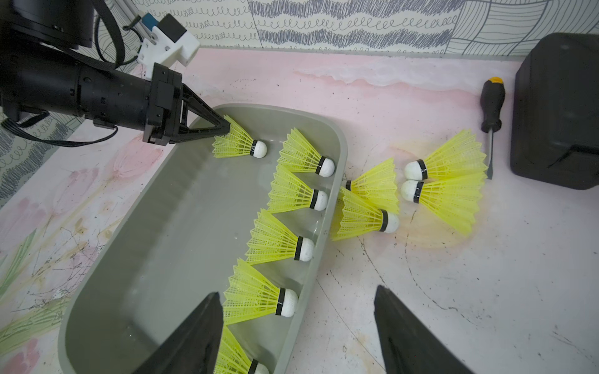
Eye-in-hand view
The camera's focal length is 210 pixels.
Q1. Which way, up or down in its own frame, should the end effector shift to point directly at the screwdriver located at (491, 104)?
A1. up

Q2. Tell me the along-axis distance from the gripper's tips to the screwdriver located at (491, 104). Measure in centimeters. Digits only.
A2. 24.8

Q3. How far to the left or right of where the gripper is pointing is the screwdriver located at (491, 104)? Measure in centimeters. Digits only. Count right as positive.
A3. 27.1

